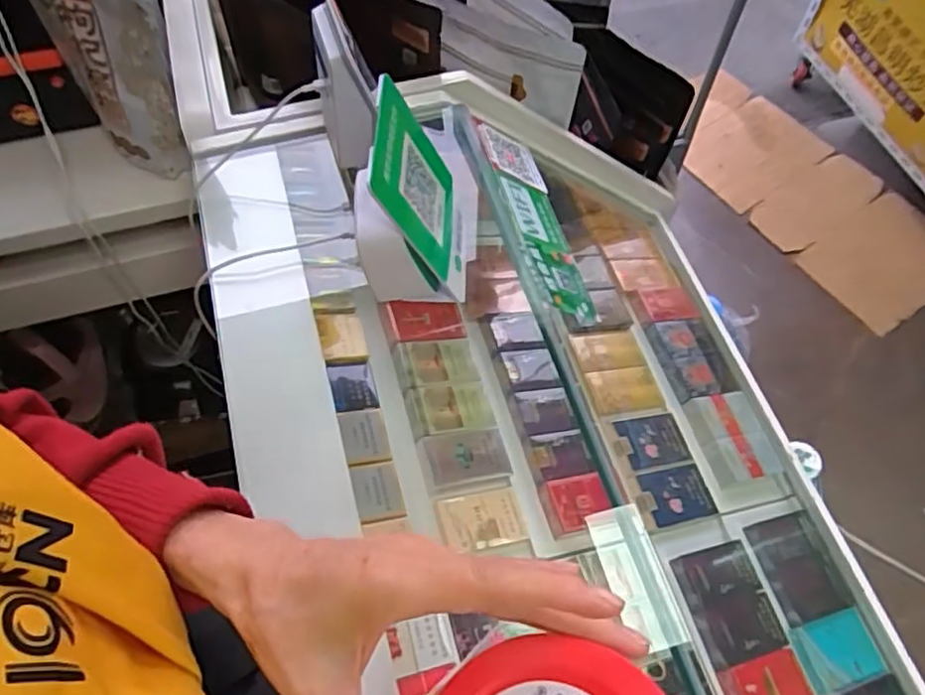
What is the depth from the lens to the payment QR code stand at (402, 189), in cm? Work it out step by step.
Opposite edges: (388, 75), (415, 300)
Actual size parallel to the image plane: about 18.2 cm
Apparent size = sqrt((415 - 388)^2 + (300 - 75)^2) = 227 px
Focal length: about 660 px
Distance from the camera = focal length * actual size / apparent size = 660 * 18.2 / 227 = 52.9 cm
